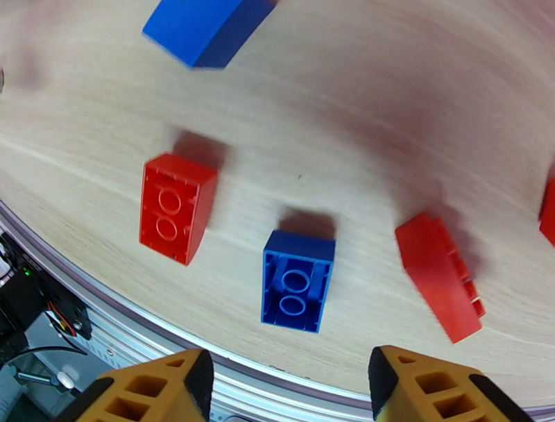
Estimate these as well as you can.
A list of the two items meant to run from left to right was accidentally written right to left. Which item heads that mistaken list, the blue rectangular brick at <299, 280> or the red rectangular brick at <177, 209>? the blue rectangular brick
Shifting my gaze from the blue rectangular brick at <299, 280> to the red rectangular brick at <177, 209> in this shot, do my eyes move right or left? left
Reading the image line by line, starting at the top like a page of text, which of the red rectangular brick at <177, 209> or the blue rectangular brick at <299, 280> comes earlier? the red rectangular brick
